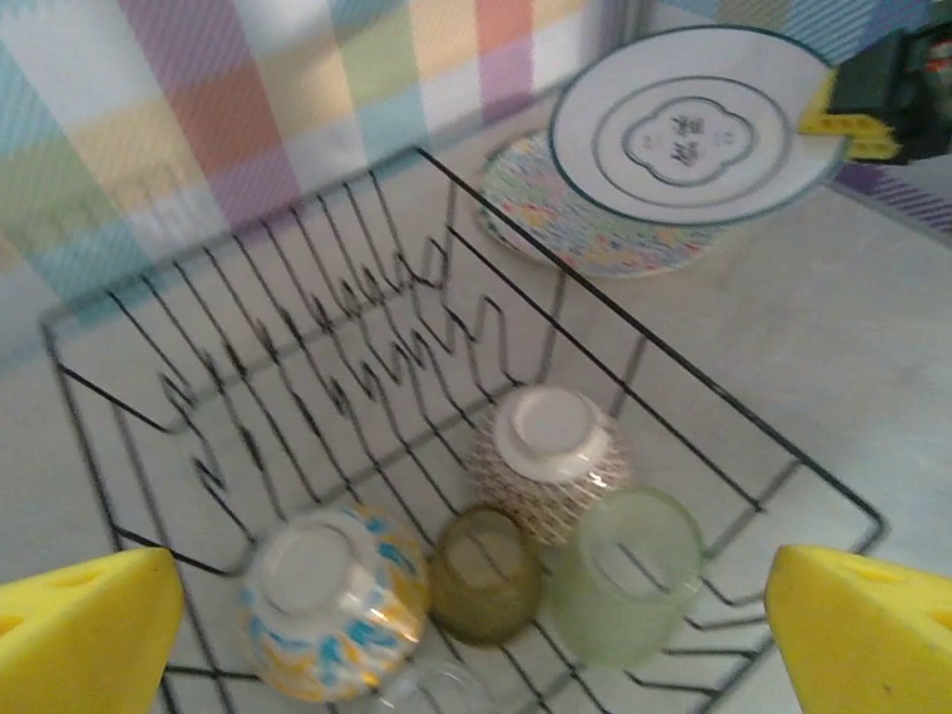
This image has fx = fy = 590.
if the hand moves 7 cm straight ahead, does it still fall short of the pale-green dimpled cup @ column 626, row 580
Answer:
yep
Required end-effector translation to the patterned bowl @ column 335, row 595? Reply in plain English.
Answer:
For the tool tip to get to the patterned bowl @ column 335, row 595, move it 7.3 cm to the left, 18.6 cm down and 16.4 cm forward.
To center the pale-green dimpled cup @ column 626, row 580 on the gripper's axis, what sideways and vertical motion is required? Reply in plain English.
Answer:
The horizontal and vertical correction to target the pale-green dimpled cup @ column 626, row 580 is 7.2 cm to the right and 13.3 cm down.
